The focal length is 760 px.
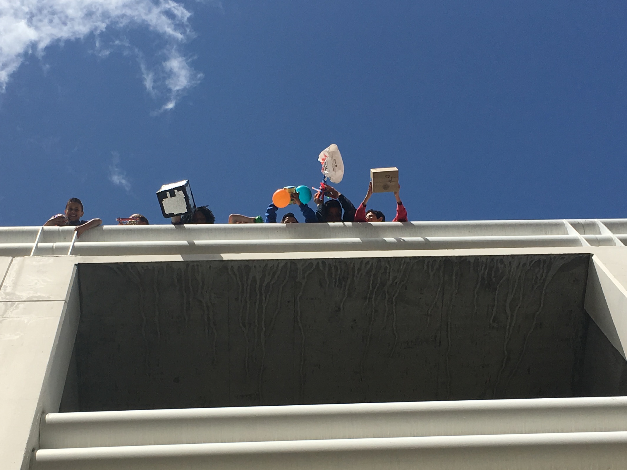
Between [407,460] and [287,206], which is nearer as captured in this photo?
[407,460]

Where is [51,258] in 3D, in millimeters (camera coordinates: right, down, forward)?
(-2955, 267, 8492)

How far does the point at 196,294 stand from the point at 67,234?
1700 millimetres

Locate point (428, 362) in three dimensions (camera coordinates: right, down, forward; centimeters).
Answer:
(141, 157, 924)

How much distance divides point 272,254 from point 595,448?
4360 millimetres

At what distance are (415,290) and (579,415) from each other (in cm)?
305

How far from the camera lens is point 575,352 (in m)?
9.27

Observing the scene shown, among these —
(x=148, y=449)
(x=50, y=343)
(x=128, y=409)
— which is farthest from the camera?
(x=128, y=409)

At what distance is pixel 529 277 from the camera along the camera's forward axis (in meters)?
9.04

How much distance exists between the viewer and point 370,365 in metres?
9.16

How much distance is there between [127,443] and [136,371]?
3.06 metres

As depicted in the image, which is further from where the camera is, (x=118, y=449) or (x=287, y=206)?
(x=287, y=206)

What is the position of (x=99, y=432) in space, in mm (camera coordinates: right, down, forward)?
(-1743, 1610, 6040)

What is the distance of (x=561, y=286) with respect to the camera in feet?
29.9

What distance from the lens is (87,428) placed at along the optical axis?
605cm

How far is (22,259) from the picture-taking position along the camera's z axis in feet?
27.7

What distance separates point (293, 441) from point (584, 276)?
486 centimetres

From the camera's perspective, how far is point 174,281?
342 inches

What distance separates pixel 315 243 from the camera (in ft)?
30.2

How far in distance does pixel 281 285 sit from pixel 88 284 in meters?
2.20

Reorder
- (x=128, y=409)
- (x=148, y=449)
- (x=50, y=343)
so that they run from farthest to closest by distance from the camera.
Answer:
(x=128, y=409), (x=50, y=343), (x=148, y=449)

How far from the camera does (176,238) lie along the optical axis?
360 inches

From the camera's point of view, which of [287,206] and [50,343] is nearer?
[50,343]
